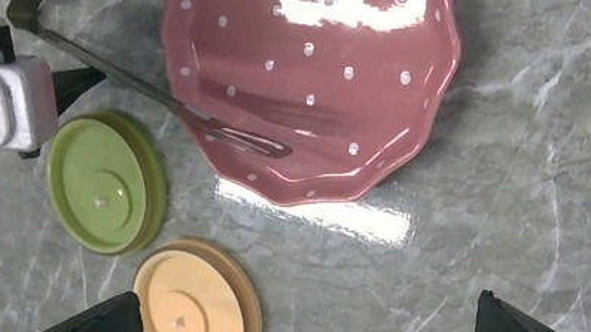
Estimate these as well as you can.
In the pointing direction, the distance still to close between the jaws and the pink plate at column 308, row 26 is 23.9 cm.
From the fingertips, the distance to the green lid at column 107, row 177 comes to 34.5 cm.
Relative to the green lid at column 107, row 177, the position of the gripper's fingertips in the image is lower.
